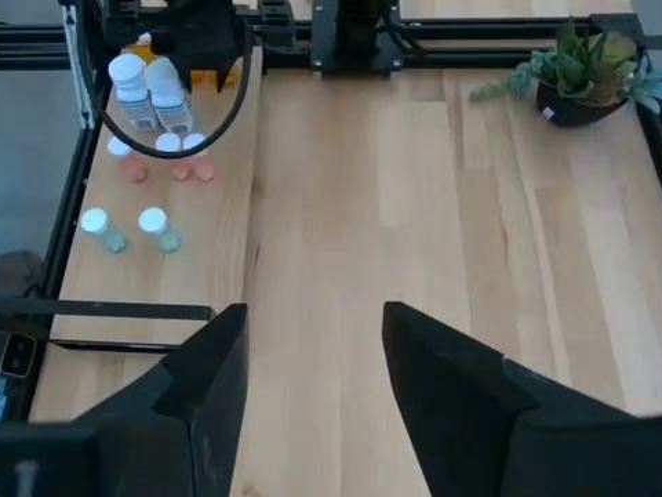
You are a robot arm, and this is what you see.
Which way is the small white bottle @ x=162, y=75 from the hand, and how far along each of the hand's axes?
(A) 13.8 cm left, 6.1 cm down, 41.7 cm forward (B) 13.8 cm right, 6.1 cm up, 41.7 cm forward (C) 13.8 cm left, 6.1 cm up, 41.7 cm forward (D) 13.8 cm right, 6.1 cm down, 41.7 cm forward

(C) 13.8 cm left, 6.1 cm up, 41.7 cm forward

What is the lateral distance, with direction, from the gripper tips to the white cap @ x=152, y=218?
(A) 13.4 cm right (B) 13.4 cm left

(B) 13.4 cm left

Give the along-axis distance from the fingertip plane to the white cap @ x=152, y=218.
(A) 60.0 cm (B) 112.9 cm (C) 16.9 cm (D) 31.9 cm

(D) 31.9 cm

would 10 cm of forward travel leave the gripper short of the small pale medicine bottle @ x=97, y=227
(A) No (B) Yes

(B) Yes

